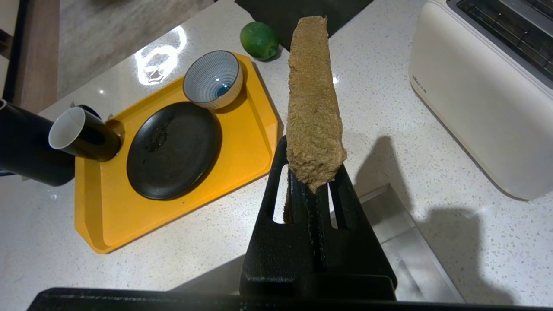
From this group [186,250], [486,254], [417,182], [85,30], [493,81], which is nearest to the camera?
[493,81]

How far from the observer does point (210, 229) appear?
0.454 meters

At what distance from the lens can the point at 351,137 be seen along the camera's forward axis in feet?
1.424

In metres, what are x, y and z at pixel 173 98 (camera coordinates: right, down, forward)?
(-0.222, -0.120, 0.590)

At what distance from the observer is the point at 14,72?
269.3 cm

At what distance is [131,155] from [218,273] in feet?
0.957

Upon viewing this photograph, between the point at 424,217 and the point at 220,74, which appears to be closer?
the point at 424,217

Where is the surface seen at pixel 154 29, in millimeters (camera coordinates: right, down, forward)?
(-967, -985, 2177)

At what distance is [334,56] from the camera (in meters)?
0.502

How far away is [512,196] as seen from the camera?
337 millimetres

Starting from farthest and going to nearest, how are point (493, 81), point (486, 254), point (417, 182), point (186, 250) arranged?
1. point (186, 250)
2. point (417, 182)
3. point (486, 254)
4. point (493, 81)

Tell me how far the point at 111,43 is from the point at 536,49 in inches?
108.16

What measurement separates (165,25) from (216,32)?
72.20 inches

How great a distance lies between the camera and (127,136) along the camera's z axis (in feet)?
1.946

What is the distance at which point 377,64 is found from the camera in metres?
0.467

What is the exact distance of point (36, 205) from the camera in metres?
0.612

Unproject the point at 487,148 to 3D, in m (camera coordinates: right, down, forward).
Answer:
(0.232, -0.007, 0.305)

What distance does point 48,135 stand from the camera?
0.556m

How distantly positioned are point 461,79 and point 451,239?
0.193 metres

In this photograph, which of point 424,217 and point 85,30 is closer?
point 424,217

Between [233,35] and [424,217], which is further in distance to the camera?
[233,35]

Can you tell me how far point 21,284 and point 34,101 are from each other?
8.288 feet

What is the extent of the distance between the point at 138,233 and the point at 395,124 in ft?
1.515
